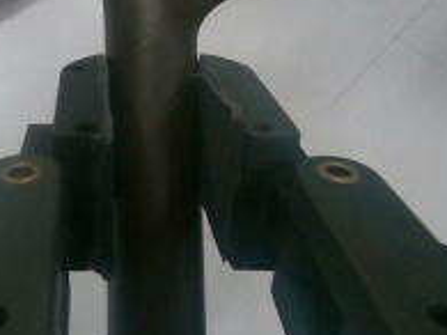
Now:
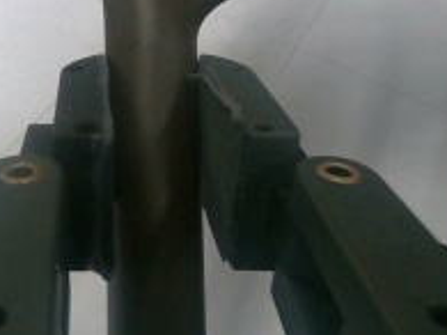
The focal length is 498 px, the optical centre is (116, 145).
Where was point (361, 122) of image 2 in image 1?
[445, 113]
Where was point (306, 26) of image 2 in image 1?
[407, 22]
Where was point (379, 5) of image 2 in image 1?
out of view
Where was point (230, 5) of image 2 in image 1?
out of view
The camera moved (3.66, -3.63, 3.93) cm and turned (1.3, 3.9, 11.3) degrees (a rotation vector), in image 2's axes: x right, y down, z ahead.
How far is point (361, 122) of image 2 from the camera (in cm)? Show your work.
Same point in image 1: (445, 113)
Lens distortion: small
With the camera's turn undone = (445, 113) rotated by (-1.3, -3.9, -11.3) degrees = (387, 67)
Parallax in y = 67 - 122 = -55 px
Pixels from centre = 67 - 145 = -78 px
Depth = (focal length * move down - pixels from centre * move ahead) / parallax = (498 * (-3.63) - (-78) * 3.93) / (-55) = (-1807.74 - (-306.54)) / (-55) = -1501.2 / (-55) = 27.3 cm
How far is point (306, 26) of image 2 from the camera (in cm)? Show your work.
Same point in image 1: (407, 22)
Lens distortion: small
With the camera's turn undone = (407, 22) rotated by (-1.3, -3.9, -11.3) degrees = (335, -11)
Parallax in y = -11 - 26 = -37 px
Pixels from centre = -11 - 145 = -156 px
Depth = (focal length * move down - pixels from centre * move ahead) / parallax = (498 * (-3.63) - (-156) * 3.93) / (-37) = (-1807.74 - (-613.08)) / (-37) = -1194.66 / (-37) = 32.3 cm
